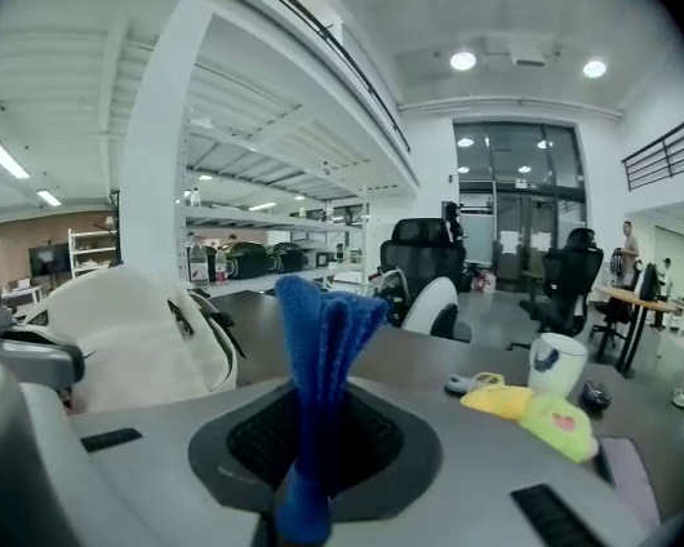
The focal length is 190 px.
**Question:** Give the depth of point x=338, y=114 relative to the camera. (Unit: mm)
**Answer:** 1741 millimeters

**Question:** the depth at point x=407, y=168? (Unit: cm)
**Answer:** 378.2 centimeters

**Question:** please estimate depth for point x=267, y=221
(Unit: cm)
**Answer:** 112.5 centimeters

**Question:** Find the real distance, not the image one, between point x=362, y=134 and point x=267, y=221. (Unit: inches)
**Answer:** 74.4 inches

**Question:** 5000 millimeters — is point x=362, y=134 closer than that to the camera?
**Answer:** yes

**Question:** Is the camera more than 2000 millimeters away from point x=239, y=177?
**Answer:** no

